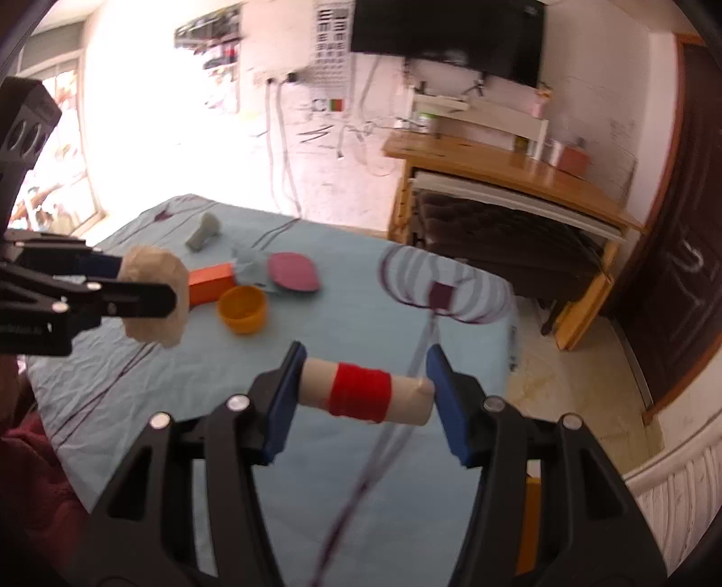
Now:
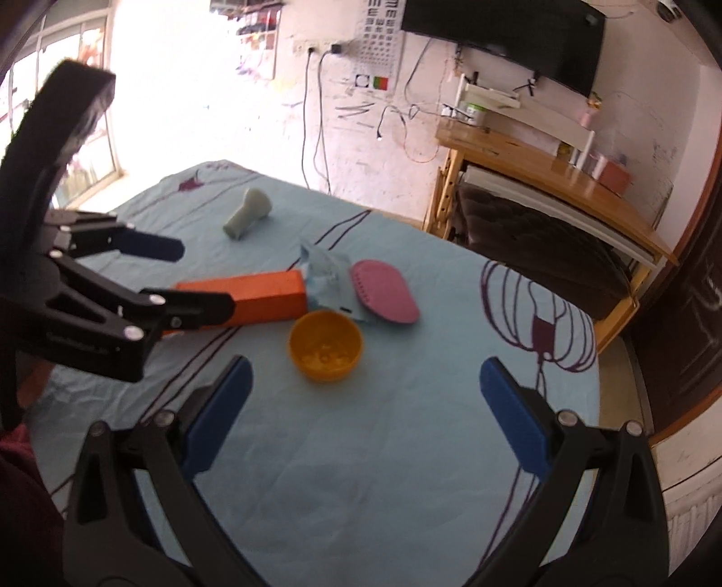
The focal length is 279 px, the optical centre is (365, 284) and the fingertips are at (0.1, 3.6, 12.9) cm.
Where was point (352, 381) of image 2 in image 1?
[263, 333]
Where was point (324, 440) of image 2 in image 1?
[239, 371]
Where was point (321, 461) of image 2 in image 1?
[235, 385]
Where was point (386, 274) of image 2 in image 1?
[296, 260]
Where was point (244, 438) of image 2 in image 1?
[187, 373]
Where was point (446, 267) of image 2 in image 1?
[353, 252]
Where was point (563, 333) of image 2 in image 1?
[465, 293]
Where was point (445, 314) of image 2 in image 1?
[344, 284]
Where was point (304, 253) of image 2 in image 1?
[234, 251]
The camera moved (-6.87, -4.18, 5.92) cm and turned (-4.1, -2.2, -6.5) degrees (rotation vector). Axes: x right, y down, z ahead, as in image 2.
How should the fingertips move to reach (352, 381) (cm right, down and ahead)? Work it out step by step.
Match in image 1: (263, 333)
Lens distortion: too large to triangulate
Depth ≈ 15.6 cm
Right of the camera ≈ -0.8 cm
Down from the camera ≈ 5.7 cm
From the fingertips = (right, down, depth) − fingertips = (-0.8, 5.7, 15.6) − (0.1, 3.6, 12.9) = (-0.9, 2.1, 2.7) cm
Between the fingers? no
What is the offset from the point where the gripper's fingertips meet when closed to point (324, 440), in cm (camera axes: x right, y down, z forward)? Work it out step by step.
Match in image 1: (239, 371)
Lens distortion: too large to triangulate
Depth ≈ 12.8 cm
Right of the camera ≈ -2.1 cm
Down from the camera ≈ 8.1 cm
From the fingertips = (right, down, depth) − fingertips = (-2.1, 8.1, 12.8) − (0.1, 3.6, 12.9) = (-2.2, 4.5, -0.1) cm
Between the fingers? no
